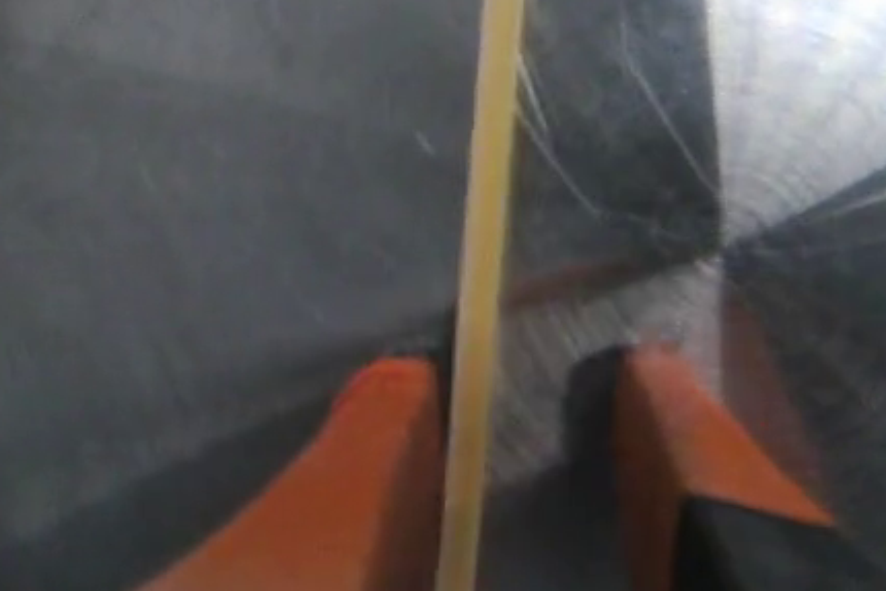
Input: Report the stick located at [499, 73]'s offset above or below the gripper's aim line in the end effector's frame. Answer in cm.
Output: Shift 3.6 centimeters up.
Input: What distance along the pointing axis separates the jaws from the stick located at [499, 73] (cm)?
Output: 2.2 centimeters or so.
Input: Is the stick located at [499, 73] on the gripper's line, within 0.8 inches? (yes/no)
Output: No.
